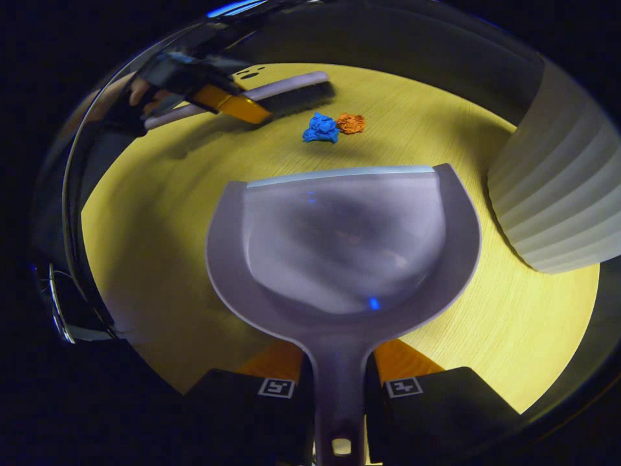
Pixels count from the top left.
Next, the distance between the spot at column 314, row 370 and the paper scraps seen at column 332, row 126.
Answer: approximately 25.5 centimetres
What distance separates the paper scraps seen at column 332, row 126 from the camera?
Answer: approximately 21.2 centimetres
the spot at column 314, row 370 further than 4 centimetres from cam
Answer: yes
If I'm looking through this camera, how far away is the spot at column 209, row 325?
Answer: approximately 16.5 centimetres
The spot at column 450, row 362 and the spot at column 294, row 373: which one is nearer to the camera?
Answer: the spot at column 294, row 373
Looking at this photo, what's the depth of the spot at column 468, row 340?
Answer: approximately 11.5 centimetres
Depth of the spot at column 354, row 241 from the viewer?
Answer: approximately 15.1 centimetres
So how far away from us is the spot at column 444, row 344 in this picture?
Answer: approximately 12.0 centimetres
